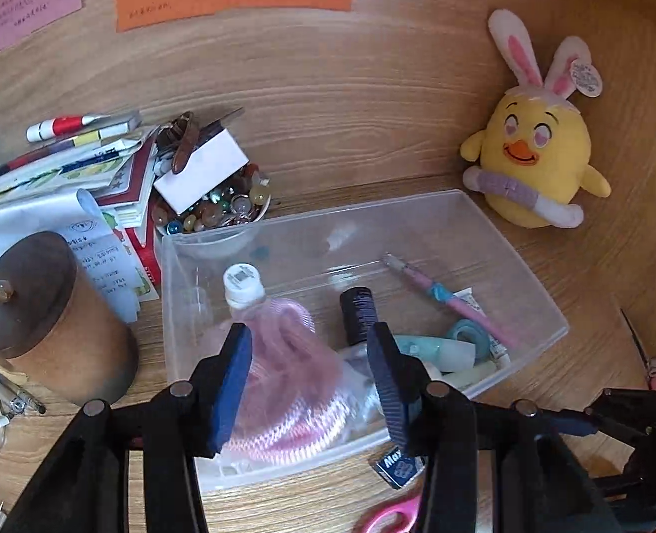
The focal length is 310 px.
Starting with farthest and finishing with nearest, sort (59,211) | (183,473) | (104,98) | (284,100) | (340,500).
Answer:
(284,100)
(104,98)
(340,500)
(59,211)
(183,473)

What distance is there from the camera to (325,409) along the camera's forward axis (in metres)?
0.133

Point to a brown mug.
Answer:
(45,325)

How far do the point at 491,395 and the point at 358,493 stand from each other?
13.2cm

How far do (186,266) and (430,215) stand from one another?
0.709ft

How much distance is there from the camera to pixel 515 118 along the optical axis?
281 mm

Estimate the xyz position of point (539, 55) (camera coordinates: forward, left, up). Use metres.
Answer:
(0.280, -0.309, 0.293)

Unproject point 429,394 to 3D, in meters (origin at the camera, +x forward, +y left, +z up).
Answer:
(0.077, -0.029, -0.036)

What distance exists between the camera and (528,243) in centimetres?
33.5

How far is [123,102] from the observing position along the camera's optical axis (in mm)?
200

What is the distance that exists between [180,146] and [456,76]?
1.050ft

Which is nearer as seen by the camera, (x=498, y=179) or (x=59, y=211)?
(x=59, y=211)

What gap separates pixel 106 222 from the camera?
6.39 inches

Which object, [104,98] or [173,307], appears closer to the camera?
[173,307]

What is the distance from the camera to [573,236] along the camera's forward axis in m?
0.352

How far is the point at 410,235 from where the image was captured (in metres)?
0.282

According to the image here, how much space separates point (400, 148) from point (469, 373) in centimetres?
27.5

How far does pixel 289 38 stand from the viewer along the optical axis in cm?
21.7
